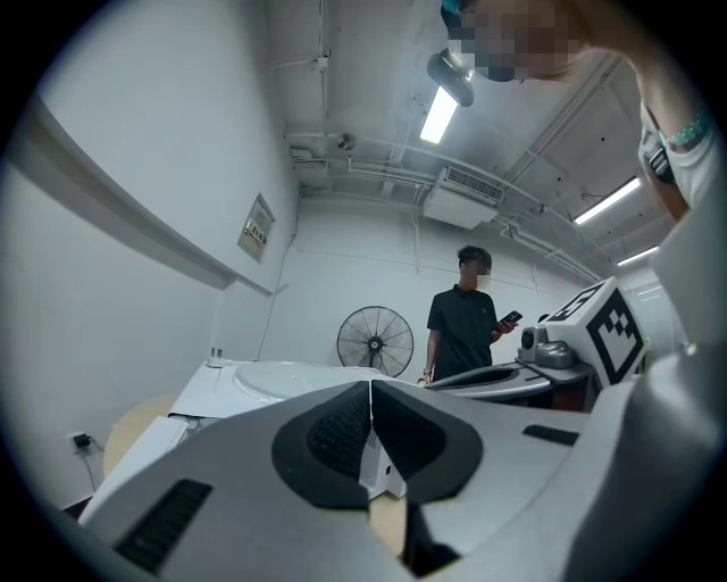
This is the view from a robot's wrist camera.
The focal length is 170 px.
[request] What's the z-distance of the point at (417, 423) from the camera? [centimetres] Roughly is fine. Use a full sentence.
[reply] From where the picture was taken, the point at (417, 423) is about 6 cm away.
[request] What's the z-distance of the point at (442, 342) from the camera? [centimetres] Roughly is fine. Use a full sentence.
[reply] From where the picture was taken, the point at (442, 342) is about 101 cm away.
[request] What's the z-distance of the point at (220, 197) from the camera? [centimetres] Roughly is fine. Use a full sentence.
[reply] From where the picture was taken, the point at (220, 197) is about 85 cm away.
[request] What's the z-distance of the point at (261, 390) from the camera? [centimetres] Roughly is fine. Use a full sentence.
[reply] From where the picture was taken, the point at (261, 390) is about 22 cm away.
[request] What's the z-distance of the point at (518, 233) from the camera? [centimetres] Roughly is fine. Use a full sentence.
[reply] From where the picture was taken, the point at (518, 233) is about 209 cm away.
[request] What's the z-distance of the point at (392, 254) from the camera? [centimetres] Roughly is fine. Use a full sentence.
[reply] From where the picture was taken, the point at (392, 254) is about 226 cm away.
